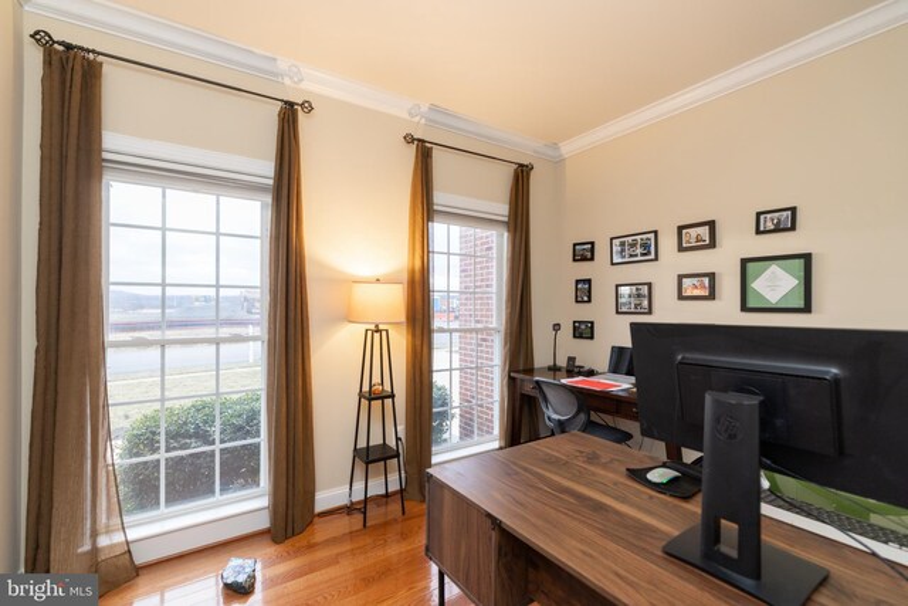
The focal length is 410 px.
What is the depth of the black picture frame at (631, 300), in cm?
326.2
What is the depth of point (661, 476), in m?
1.341
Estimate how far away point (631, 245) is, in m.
3.257
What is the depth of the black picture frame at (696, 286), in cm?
286.7
